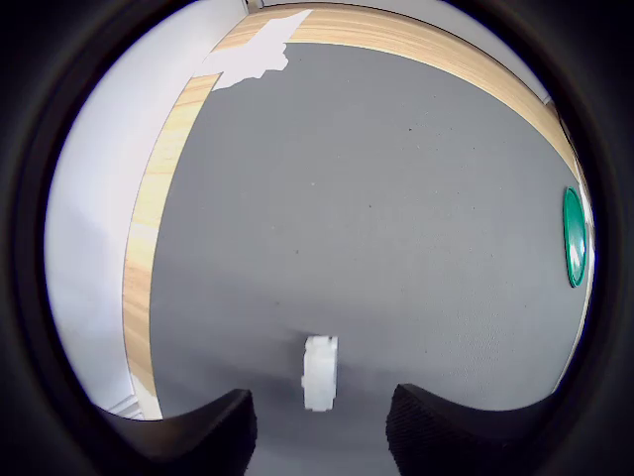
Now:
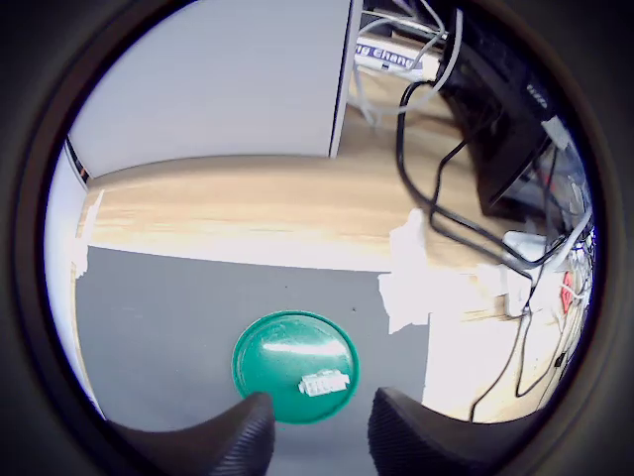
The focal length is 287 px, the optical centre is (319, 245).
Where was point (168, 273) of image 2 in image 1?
[507, 115]
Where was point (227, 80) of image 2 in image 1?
out of view
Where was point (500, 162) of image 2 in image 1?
out of view
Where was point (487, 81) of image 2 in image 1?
out of view
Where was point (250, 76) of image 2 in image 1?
out of view
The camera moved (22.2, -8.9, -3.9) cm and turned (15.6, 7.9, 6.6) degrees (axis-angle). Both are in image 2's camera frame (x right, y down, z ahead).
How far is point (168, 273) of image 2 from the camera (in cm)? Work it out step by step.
Match in image 1: (507, 115)
Lens distortion: too large to triangulate
Depth by eye ~ 19.1 cm
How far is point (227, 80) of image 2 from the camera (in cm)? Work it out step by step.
Match in image 1: out of view, so can't triangulate
Depth by eye ~ 13.9 cm
